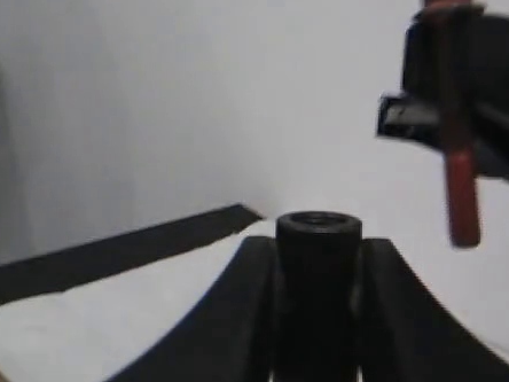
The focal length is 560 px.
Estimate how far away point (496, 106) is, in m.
0.157
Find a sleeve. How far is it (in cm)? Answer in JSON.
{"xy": [318, 305], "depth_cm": 10.1}
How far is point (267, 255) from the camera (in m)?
0.105
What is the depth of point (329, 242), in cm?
10.0
